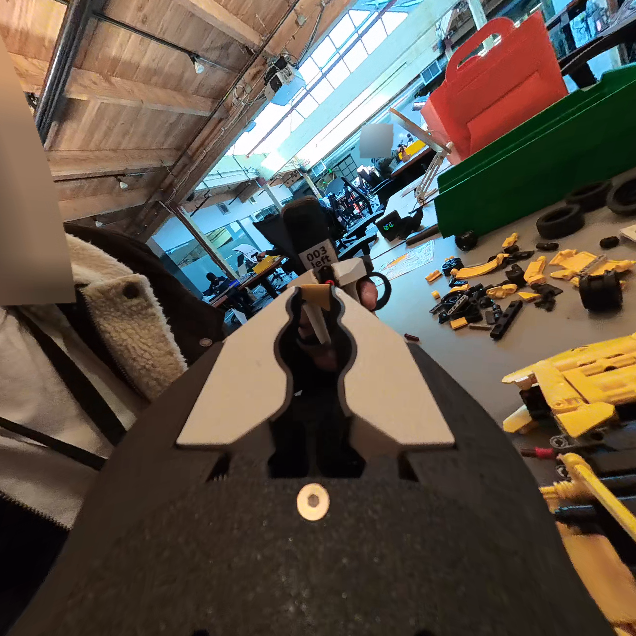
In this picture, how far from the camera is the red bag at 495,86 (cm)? Close to 74.7 centimetres.
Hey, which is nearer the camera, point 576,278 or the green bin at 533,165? Point 576,278, it seems.
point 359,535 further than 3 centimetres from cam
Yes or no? Yes.
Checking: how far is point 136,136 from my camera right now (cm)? It's roughly 421.3 centimetres from the lens.
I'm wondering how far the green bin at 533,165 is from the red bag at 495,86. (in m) That's roughly 0.593 metres.
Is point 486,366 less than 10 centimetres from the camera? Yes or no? No.
